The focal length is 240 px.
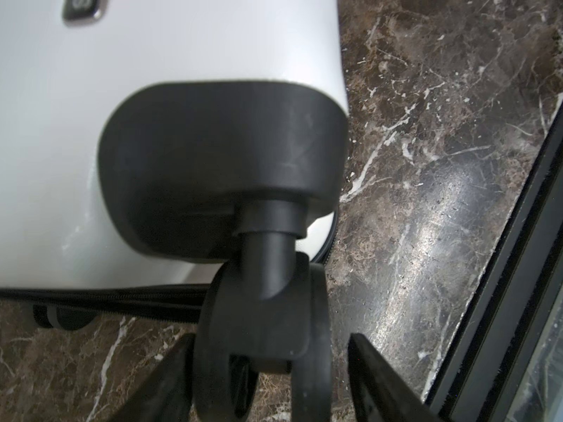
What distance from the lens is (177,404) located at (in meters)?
0.074

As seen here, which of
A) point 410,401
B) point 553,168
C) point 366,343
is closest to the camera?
point 410,401

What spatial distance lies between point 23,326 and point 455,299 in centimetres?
51.4

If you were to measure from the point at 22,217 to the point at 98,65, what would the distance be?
0.185 feet

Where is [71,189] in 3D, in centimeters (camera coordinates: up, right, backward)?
(0.7, -7.1, -7.8)

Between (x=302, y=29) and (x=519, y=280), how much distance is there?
1.032 feet

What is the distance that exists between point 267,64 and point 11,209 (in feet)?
0.328

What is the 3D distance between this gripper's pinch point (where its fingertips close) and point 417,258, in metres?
0.221

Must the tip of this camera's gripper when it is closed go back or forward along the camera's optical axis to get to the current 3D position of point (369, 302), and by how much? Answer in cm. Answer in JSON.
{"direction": "forward", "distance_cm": 16.1}

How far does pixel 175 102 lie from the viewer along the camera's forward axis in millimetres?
68

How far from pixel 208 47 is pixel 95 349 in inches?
13.83

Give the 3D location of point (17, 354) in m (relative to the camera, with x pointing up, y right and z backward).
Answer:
(-0.169, -0.332, -0.285)

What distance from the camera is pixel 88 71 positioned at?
0.078m

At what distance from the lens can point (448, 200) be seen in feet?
0.873

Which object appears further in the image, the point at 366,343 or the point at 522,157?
the point at 522,157

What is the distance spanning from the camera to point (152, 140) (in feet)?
0.227

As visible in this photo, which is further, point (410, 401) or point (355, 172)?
point (355, 172)

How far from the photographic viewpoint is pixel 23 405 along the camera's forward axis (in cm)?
27.4

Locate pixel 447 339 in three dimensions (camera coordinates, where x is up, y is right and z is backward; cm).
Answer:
(-12.1, 16.6, -24.5)

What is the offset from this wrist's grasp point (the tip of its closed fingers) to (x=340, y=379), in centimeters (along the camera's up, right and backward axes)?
(-11.2, 6.4, -15.1)

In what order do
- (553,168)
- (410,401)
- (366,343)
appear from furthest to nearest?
(553,168), (366,343), (410,401)

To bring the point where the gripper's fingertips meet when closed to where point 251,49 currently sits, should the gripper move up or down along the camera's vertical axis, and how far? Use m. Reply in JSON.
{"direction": "up", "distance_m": 0.094}

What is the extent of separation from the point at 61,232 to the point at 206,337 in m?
0.063

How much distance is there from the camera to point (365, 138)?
287mm

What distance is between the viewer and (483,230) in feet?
0.848

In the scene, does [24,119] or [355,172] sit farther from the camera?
[355,172]

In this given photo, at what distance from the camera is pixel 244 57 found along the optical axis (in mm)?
69
